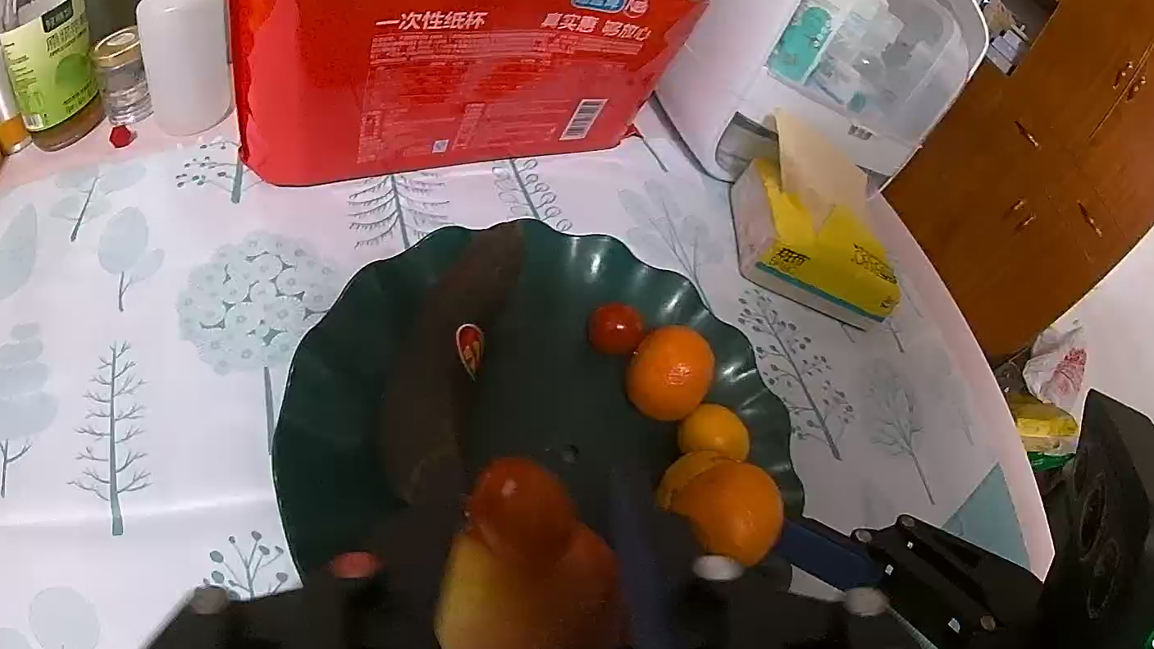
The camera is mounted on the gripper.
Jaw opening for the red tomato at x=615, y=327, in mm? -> 28 millimeters.
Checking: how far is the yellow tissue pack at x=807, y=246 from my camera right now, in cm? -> 29.8 centimeters.
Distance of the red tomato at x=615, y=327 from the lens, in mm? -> 242 millimeters.
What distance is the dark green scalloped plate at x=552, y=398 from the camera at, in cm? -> 23.5 centimeters.
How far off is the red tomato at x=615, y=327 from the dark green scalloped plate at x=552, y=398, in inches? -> 1.8 inches.
